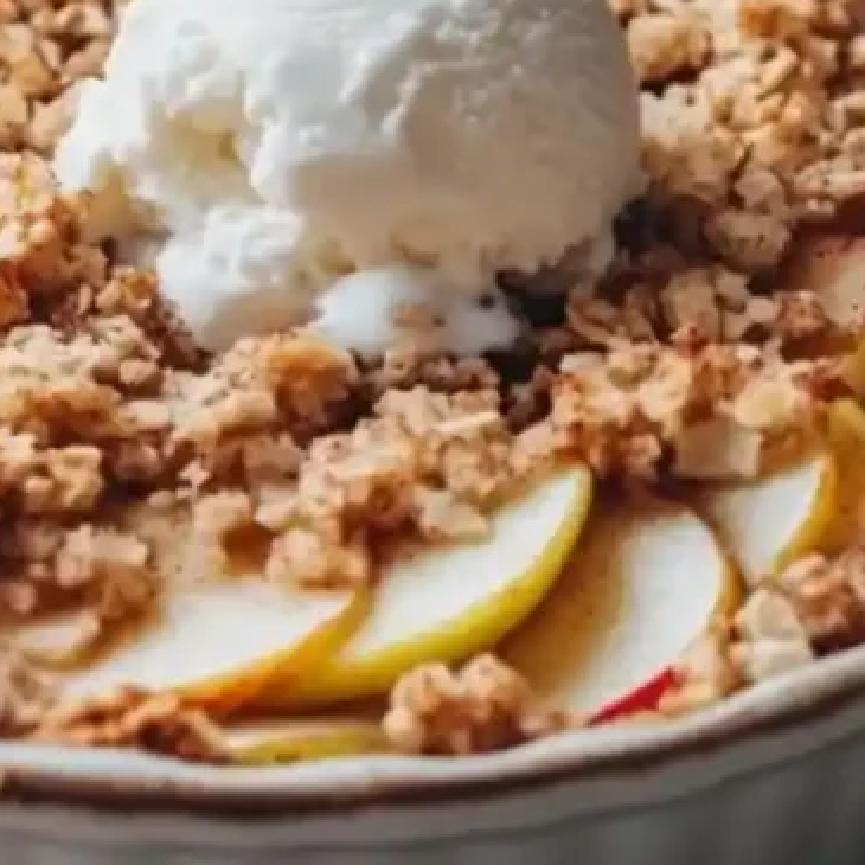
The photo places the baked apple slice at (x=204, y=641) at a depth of 0.476 m.
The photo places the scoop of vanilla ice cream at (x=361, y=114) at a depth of 0.511 m.
